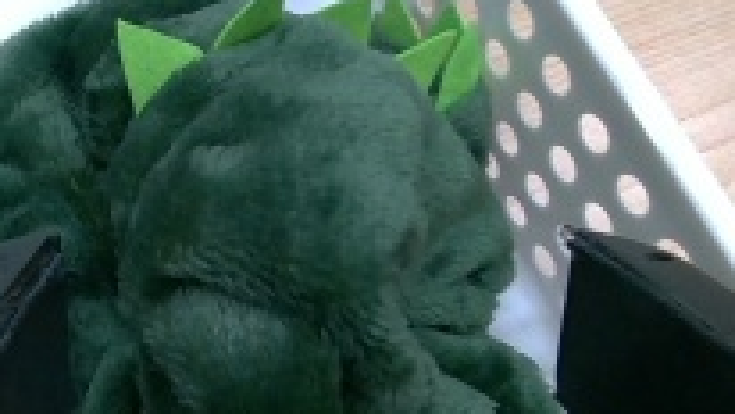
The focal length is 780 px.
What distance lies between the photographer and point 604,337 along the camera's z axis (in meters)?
0.10

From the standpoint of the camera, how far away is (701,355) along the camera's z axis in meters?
0.08

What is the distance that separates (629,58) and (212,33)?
0.08 meters

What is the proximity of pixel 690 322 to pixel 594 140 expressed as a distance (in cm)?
8.2

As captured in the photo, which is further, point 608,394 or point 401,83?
point 401,83

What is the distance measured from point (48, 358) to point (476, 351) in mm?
104

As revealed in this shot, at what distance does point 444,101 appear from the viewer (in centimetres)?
18.3

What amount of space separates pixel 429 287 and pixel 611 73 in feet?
0.18

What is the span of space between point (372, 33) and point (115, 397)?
110mm

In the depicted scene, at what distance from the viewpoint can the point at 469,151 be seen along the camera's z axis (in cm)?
17.4

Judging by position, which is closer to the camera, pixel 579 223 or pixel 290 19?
pixel 290 19

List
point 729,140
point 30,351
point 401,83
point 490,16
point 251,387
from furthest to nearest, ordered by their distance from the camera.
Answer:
point 729,140 > point 490,16 > point 401,83 > point 251,387 > point 30,351

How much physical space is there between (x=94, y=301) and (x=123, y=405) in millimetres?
35

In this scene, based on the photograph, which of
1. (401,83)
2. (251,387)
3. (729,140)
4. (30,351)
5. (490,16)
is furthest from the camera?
(729,140)

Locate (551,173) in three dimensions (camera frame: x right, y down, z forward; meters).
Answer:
(0.039, -0.007, 0.180)

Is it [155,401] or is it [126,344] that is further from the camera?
[126,344]

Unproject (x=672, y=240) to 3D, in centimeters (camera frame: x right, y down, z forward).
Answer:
(5.5, 0.6, 15.3)

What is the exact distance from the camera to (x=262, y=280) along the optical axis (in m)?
0.10

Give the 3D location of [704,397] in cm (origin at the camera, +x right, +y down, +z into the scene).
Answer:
(3.3, 1.9, 8.2)

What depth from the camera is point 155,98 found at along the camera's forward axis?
133 mm

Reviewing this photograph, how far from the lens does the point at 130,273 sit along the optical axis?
0.361 feet

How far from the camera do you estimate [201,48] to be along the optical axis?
0.464 feet

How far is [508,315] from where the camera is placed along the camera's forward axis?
20.7cm
